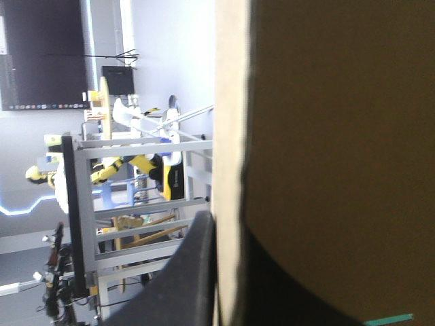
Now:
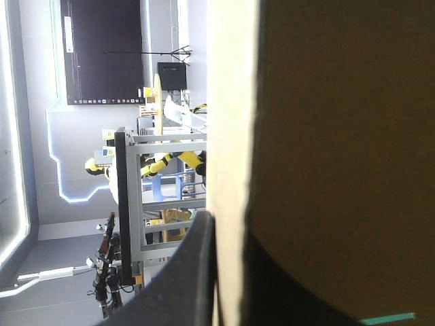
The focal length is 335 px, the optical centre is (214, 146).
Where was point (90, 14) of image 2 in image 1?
[26, 14]
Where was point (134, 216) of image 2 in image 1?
[86, 225]
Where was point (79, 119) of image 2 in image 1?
[16, 127]
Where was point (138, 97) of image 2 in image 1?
[83, 101]
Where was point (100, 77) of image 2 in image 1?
[39, 81]
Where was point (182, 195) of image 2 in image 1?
[134, 201]
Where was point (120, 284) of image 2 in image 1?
[73, 296]
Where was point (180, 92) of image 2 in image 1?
[127, 96]
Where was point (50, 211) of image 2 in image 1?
out of view
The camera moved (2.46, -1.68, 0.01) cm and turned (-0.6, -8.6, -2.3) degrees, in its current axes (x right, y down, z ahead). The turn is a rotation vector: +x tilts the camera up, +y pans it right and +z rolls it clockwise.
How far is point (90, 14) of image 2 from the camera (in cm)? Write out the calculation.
In image 1: (26, 14)
Lens distortion: small
Corrected for the turn = (26, 14) rotated by (0.6, 8.6, 2.3) degrees = (92, 13)
Shift in x = 92 − 90 = 2 px, too small to triangulate
Depth ≈ 471.3 cm
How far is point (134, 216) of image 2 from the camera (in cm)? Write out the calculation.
In image 1: (86, 225)
Lens distortion: small
Corrected for the turn = (86, 225) rotated by (0.6, 8.6, 2.3) degrees = (138, 214)
Shift in x = 138 − 134 = 4 px, too small to triangulate
Depth ≈ 168.2 cm
